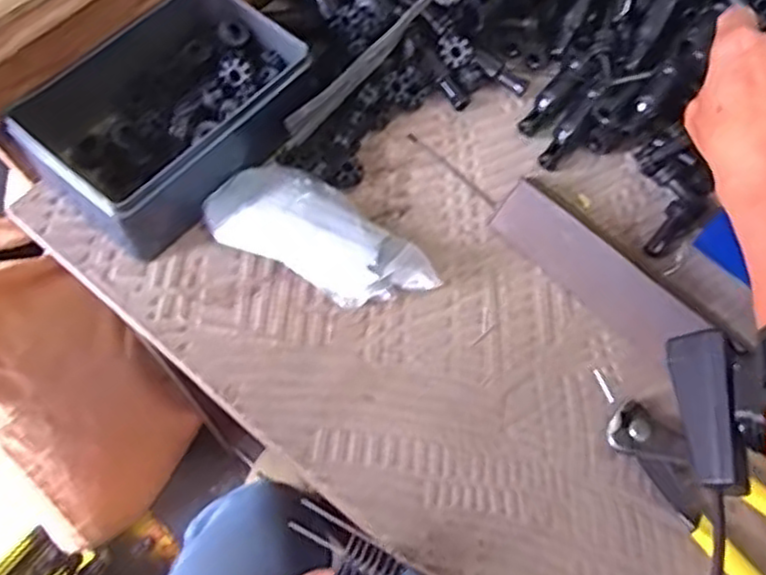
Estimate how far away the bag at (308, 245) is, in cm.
42.3
